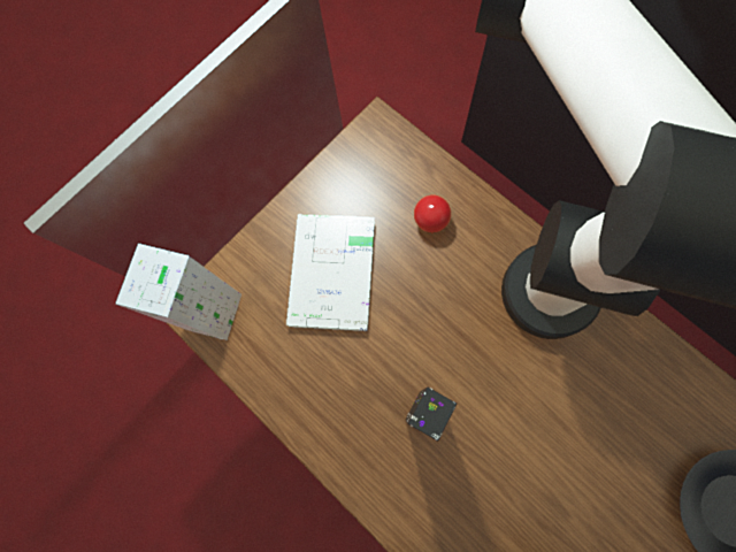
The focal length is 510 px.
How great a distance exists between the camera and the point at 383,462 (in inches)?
28.48

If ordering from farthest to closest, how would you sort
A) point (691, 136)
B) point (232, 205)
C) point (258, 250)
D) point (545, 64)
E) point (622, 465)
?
point (232, 205) → point (258, 250) → point (622, 465) → point (545, 64) → point (691, 136)

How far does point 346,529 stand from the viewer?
1300mm

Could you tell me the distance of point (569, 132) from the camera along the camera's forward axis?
1148mm

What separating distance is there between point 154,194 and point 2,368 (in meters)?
1.029

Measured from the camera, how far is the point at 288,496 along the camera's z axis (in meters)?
1.327

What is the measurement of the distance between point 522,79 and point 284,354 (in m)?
0.803

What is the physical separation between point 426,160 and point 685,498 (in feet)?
1.974

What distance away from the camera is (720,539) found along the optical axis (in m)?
0.674

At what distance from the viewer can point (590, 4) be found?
41.5 centimetres

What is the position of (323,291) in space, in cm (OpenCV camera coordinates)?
(-6.7, 2.3, 77.2)

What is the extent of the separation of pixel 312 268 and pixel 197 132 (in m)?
0.270

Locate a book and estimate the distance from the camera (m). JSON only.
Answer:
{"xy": [331, 273], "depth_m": 0.779}

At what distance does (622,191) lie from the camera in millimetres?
370

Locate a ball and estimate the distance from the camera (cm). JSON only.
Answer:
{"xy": [432, 213], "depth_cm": 75.2}

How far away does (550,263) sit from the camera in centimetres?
54.8

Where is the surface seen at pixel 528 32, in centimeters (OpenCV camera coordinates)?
(14.8, -22.5, 47.4)

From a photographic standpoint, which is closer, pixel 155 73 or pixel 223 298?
pixel 223 298

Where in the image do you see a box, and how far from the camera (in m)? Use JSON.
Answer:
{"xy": [430, 413], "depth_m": 0.556}

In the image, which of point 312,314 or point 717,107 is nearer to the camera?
point 717,107
